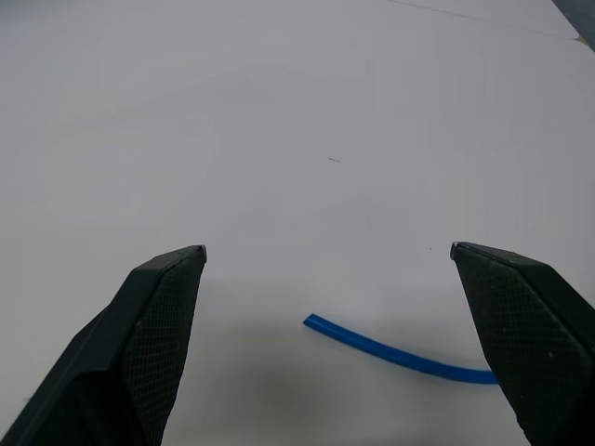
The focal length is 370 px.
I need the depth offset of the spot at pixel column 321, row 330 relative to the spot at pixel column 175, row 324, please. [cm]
5.7

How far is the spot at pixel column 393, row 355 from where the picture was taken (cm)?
13.1

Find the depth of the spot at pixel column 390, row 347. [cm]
13.4

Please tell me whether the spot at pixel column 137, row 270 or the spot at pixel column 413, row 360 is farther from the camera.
spot at pixel column 413, row 360

